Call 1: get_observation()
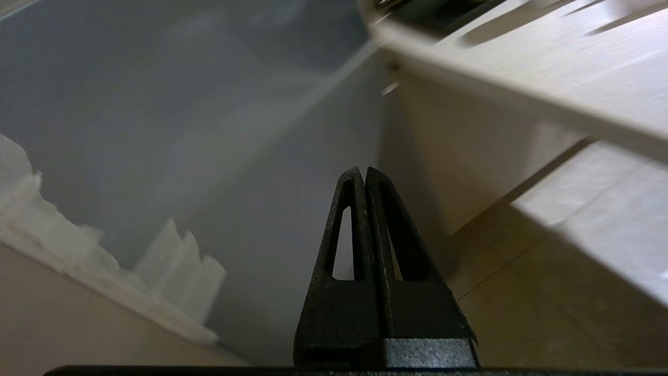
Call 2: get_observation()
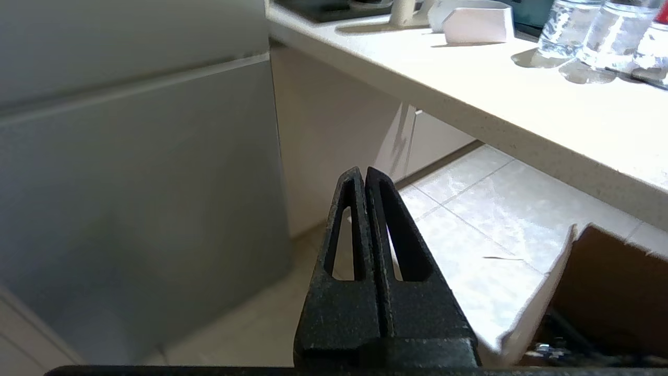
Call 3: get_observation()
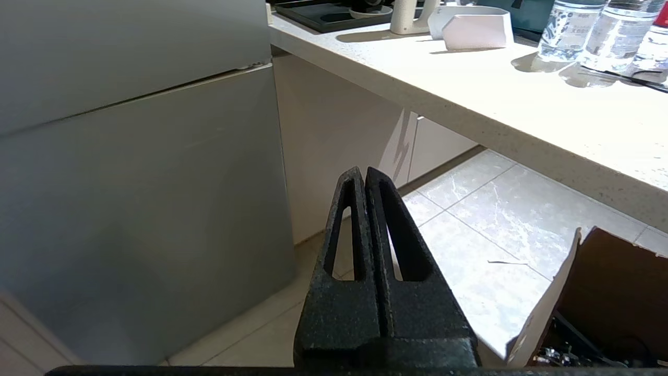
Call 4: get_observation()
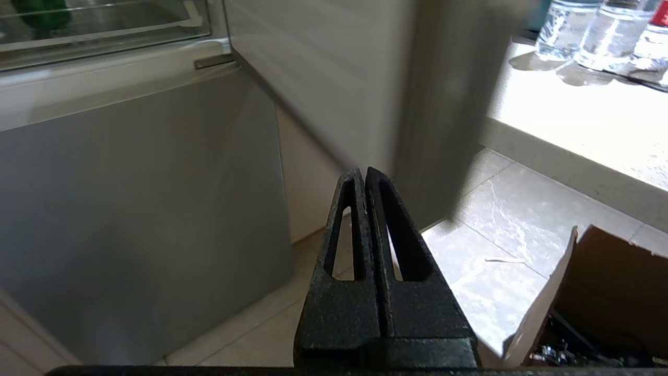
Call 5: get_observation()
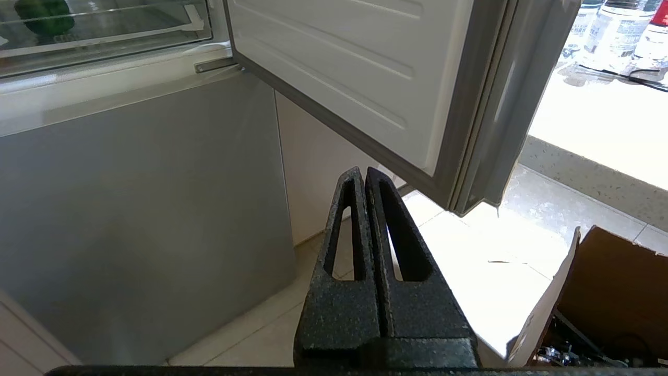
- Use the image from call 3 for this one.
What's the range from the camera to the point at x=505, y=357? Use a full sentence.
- By my estimate, the point at x=505, y=357 is 40.9 inches from the camera.
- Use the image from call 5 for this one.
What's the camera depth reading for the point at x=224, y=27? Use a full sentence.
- The distance from the camera to the point at x=224, y=27 is 25.1 inches.
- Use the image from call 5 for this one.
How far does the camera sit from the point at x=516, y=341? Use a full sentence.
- The point at x=516, y=341 has a depth from the camera of 39.7 inches.
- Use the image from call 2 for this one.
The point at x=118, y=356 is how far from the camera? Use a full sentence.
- By my estimate, the point at x=118, y=356 is 34.8 inches from the camera.
